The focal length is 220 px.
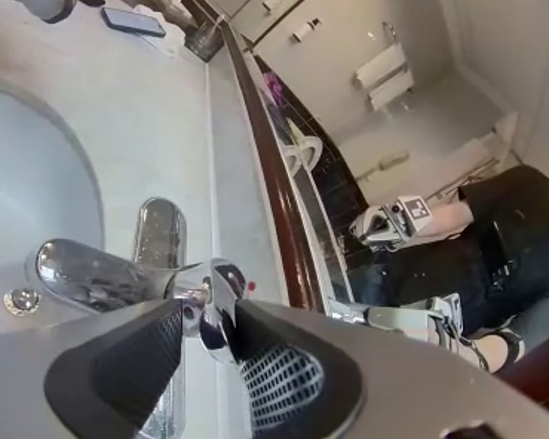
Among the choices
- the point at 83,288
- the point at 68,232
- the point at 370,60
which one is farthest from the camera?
the point at 370,60

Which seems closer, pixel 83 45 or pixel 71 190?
pixel 71 190

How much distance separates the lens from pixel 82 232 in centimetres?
16.4

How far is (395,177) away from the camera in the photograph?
1574 millimetres

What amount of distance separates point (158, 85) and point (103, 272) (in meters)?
0.415

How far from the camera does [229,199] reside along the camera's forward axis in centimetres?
32.9

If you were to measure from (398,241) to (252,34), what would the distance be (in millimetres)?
1239

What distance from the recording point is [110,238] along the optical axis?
0.614 ft

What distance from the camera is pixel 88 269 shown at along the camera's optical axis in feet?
0.318

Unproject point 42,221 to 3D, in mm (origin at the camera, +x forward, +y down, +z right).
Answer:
(132, 10, -204)

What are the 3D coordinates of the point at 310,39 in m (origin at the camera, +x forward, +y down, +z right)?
(1.081, -1.017, 0.272)

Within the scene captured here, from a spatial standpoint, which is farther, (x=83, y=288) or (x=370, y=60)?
(x=370, y=60)

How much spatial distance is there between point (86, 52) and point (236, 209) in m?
0.376

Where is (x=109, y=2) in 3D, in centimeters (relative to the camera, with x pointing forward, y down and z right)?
(30.6, -56.6, -38.9)

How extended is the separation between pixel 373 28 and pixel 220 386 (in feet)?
5.549

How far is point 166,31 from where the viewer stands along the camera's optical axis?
0.427 meters

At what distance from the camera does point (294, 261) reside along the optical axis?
23.4cm

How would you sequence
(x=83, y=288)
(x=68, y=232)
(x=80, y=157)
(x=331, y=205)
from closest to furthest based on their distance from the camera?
(x=83, y=288) → (x=68, y=232) → (x=80, y=157) → (x=331, y=205)

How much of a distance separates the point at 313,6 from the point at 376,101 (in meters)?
0.794

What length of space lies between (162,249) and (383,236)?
0.472 meters

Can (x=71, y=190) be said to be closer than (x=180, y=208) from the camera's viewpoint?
Yes

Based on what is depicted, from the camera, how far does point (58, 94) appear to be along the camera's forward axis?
6.64 inches

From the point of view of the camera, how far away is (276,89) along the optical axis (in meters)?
1.217
